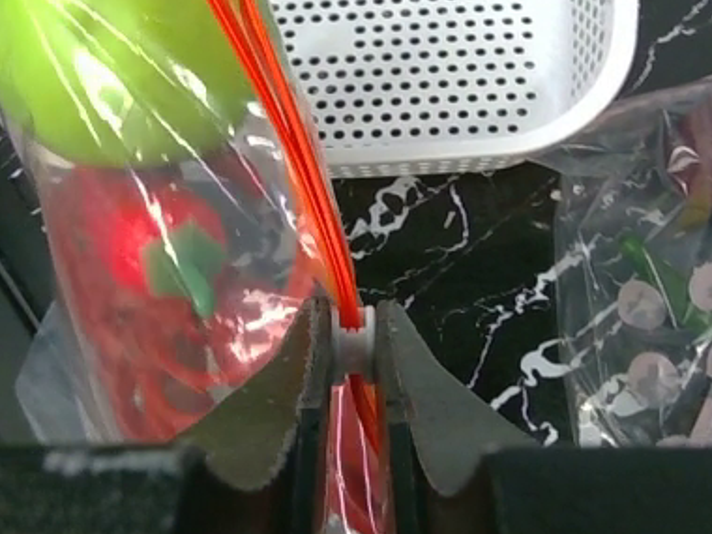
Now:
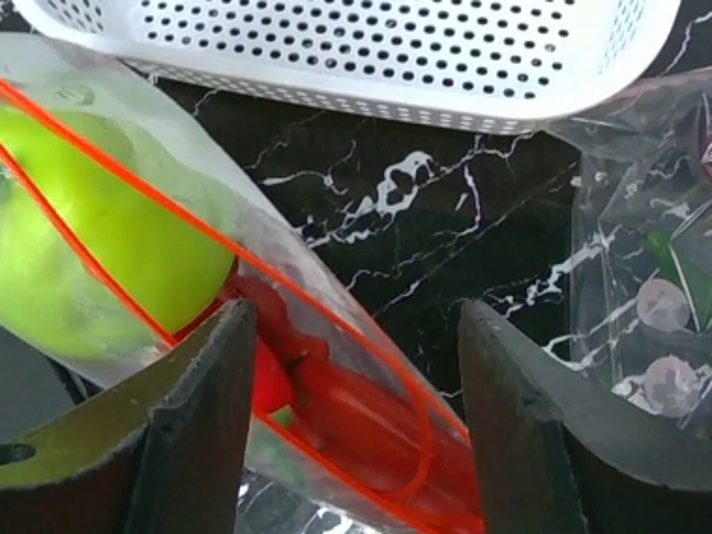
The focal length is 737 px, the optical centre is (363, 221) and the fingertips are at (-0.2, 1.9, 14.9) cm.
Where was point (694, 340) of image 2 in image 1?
[672, 335]
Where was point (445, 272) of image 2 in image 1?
[437, 286]
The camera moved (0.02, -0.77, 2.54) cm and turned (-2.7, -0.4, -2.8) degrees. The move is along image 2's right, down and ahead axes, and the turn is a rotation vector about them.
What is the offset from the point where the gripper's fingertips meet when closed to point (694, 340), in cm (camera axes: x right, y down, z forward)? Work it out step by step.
Match in image 1: (672, 335)
Lens distortion: small
Without the rotation = (672, 335) rotated by (2.7, 0.4, 2.8) degrees = (671, 315)
Shift in y = 315 - 340 = -25 px
Pixels from centre = 315 - 221 = 94 px
Depth = (focal length · move down - pixels from centre · move ahead) / shift = (737 · (-0.77) - 94 · 2.54) / (-25) = (-567.49 - 238.76) / (-25) = -806.25 / (-25) = 32.2 cm
Right of the camera = (x - centre x) · depth / focal length = (694 - 363) · 32.2 / 737 = 14.5 cm
Down from the camera = (y - centre y) · depth / focal length = (340 - 221) · 32.2 / 737 = 5.2 cm
Offset = (right, down, depth) - fingertips = (14.5, 5.2, 32.2) - (-0.2, 1.9, 14.9) = (14.7, 3.3, 17.3) cm
Between the fingers? no
